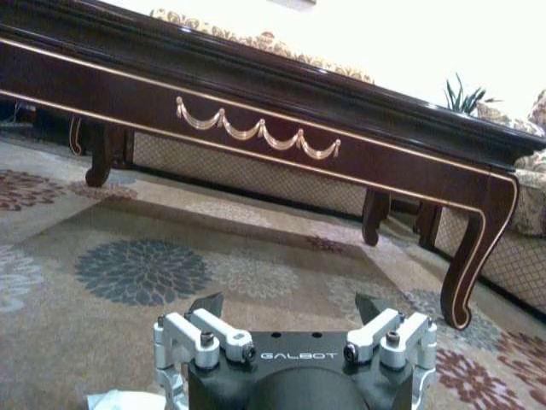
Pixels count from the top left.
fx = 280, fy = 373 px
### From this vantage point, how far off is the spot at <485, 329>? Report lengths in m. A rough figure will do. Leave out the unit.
0.96

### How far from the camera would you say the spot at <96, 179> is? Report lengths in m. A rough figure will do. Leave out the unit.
1.35

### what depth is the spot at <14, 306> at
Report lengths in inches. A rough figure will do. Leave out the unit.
22

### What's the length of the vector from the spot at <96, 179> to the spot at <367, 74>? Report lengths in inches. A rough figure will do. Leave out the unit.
86

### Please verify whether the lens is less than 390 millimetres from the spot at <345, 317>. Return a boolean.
False

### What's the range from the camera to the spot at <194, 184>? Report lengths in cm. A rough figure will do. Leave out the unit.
188

